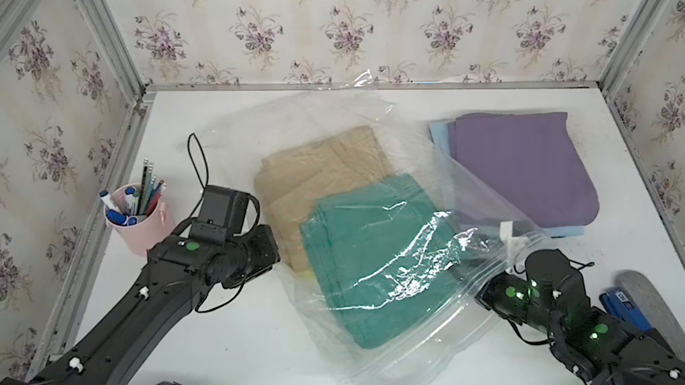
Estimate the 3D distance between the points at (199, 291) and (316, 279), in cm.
31.2
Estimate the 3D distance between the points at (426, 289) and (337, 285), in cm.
16.9
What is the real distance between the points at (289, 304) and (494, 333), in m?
0.321
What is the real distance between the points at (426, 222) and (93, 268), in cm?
64.7
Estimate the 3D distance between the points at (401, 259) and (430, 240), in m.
0.052
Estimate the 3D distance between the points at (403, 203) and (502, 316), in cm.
23.1
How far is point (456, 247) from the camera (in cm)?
73.7
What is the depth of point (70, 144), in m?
0.973
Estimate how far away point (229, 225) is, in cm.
67.2
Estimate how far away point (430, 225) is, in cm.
76.0
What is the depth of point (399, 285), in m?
0.748
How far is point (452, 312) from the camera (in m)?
0.709
